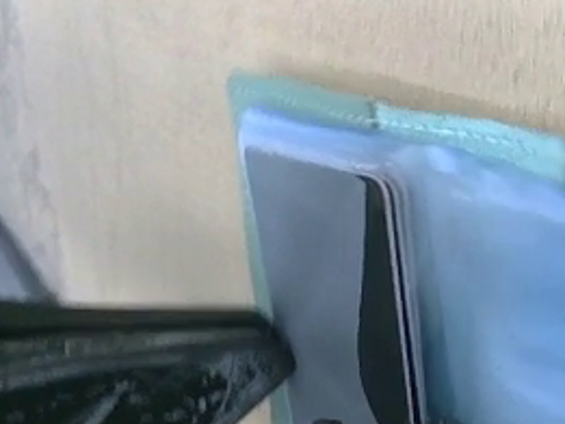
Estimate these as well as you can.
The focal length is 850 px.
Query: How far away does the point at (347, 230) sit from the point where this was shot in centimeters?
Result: 15.8
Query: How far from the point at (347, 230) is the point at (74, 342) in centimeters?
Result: 5.8
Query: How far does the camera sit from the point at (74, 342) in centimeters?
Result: 17.0
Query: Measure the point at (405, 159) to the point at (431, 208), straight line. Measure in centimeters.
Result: 1.0
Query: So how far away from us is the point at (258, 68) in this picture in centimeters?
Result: 19.4
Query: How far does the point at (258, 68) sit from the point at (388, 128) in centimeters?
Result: 5.3
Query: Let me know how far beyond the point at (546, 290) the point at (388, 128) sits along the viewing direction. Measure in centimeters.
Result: 3.2
